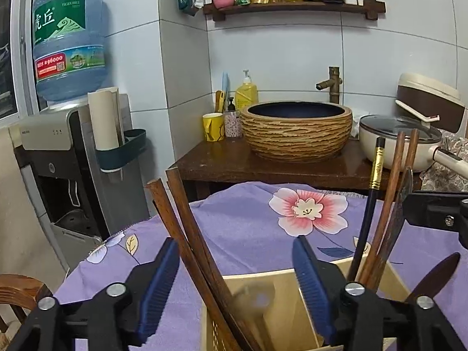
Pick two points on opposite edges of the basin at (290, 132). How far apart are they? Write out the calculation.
Physical span ≈ 33.6 cm
Edge pixels: (243, 131), (350, 131)
Apparent span = 350 − 243 = 107 px
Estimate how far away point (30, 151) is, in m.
0.655
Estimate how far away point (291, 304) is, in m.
0.185
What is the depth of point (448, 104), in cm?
65.5
